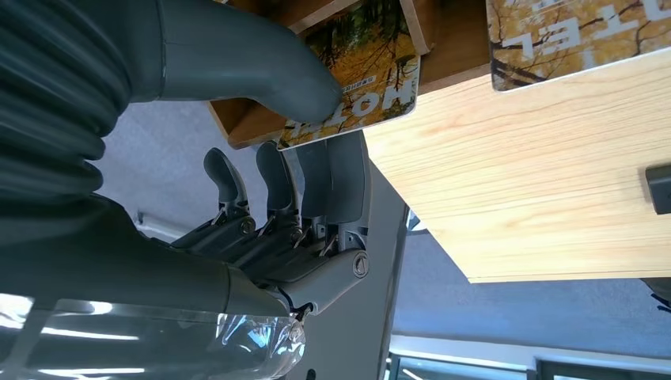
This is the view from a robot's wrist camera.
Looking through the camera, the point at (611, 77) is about 7.8 in away.
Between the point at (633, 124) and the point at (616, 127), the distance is 0.3 in.
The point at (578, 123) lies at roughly 8.9 in from the camera.
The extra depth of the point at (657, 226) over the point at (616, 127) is 2.5 in.
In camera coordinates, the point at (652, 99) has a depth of 8.0 in.
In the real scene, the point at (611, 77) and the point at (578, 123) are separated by 1.4 in, point to point.
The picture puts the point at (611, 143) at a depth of 9.2 in.
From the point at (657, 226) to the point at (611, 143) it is 4.7 in.
